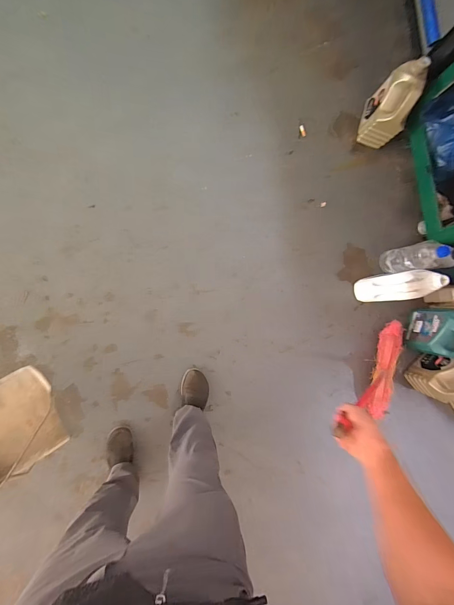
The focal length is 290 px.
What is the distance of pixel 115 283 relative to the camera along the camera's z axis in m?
1.16

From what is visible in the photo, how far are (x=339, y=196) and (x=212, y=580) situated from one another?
133.8 cm

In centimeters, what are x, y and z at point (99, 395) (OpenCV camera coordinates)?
(-49.9, 36.6, 115.0)

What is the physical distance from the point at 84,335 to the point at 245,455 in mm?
826

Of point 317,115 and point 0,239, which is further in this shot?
point 317,115

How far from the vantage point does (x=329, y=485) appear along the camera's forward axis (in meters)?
1.27

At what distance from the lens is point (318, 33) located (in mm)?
1334

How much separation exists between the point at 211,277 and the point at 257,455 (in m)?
0.79

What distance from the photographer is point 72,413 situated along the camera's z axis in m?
1.14

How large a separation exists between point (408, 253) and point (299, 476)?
1051 millimetres

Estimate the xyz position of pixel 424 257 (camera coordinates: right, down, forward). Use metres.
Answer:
(0.761, -0.175, 1.131)

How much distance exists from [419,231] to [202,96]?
110.0cm

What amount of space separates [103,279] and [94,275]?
0.117ft

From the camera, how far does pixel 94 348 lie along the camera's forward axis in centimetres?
114.9

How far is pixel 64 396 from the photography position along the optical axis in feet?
3.72

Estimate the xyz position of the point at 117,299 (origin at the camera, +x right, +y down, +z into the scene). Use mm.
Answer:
(-436, -12, 1169)

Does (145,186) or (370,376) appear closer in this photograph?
(145,186)

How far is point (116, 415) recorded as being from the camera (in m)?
1.15

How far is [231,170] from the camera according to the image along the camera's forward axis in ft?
3.97

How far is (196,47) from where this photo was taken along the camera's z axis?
1082mm
